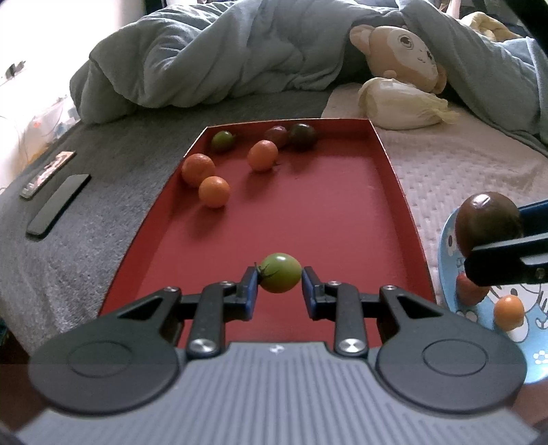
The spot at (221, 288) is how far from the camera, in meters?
~0.106 meters
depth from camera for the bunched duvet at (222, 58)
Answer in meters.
~0.402 meters
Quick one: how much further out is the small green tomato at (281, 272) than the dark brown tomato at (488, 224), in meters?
~0.064 meters
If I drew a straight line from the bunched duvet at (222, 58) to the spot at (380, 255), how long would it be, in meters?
~0.422 meters
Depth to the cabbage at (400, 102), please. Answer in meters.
~0.338 meters
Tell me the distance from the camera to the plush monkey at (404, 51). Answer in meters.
~0.376 meters
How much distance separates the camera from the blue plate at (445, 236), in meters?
~0.192 meters
